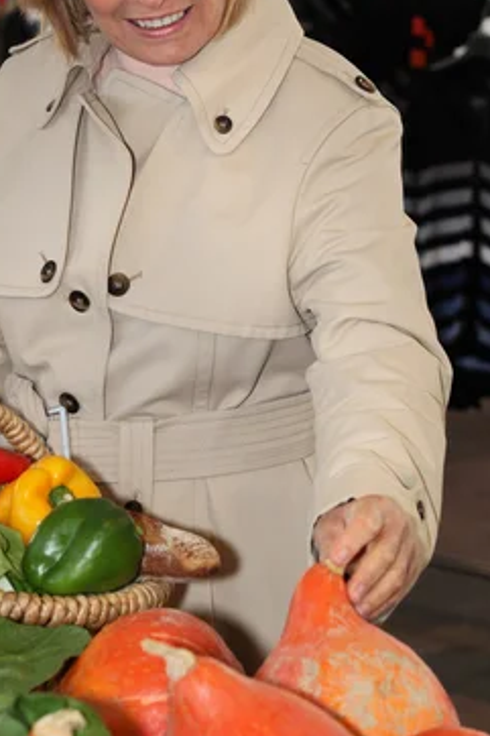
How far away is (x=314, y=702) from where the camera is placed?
141 cm

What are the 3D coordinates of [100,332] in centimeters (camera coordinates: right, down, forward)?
(-17, -4, 213)

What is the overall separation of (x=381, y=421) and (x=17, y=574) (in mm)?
396

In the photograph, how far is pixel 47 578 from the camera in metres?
1.67

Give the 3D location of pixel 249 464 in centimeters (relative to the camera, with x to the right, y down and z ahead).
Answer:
(0, 12, 219)

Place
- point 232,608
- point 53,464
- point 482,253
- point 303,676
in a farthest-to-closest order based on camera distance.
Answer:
point 482,253 > point 232,608 > point 53,464 > point 303,676

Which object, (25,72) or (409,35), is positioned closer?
(25,72)

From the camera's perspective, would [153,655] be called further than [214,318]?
No

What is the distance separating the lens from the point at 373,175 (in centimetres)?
207

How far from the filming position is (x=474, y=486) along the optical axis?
5.68 metres

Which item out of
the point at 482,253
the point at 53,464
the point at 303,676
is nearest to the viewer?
the point at 303,676

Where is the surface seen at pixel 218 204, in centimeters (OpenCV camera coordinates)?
(-3, -19, 206)

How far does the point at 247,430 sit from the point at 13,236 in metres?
0.37

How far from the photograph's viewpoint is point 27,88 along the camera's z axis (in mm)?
2253

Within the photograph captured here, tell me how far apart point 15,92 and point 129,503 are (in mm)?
560

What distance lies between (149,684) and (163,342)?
73 cm

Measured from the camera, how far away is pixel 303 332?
6.91 feet

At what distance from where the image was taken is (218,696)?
1.29 metres

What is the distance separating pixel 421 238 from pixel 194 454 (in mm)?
1879

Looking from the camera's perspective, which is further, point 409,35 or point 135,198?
point 409,35

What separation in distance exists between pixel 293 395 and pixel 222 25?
460mm

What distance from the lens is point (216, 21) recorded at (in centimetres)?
206

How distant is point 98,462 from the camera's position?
218cm
